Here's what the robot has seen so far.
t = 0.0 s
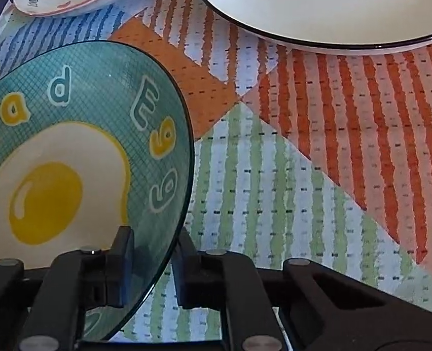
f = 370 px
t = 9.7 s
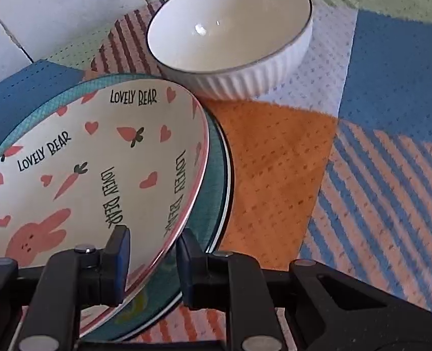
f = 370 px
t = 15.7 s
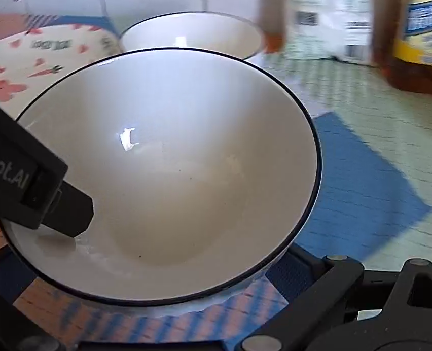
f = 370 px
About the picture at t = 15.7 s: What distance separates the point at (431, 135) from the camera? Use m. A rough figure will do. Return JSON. {"value_m": 0.29}
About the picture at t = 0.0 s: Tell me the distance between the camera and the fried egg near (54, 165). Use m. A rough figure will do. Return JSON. {"value_m": 0.21}
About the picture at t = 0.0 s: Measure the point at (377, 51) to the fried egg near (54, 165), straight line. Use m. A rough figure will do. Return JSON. {"value_m": 0.19}
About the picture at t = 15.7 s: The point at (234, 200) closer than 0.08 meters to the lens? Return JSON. {"value": false}
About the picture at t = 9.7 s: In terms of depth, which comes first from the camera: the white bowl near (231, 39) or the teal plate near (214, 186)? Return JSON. {"value": "teal plate"}
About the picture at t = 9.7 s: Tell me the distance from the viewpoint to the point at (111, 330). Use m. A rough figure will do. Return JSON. {"value_m": 0.16}
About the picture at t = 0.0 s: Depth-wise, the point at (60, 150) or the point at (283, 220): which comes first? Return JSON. {"value": "point at (283, 220)"}
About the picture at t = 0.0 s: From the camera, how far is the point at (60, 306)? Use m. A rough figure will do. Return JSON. {"value_m": 0.07}
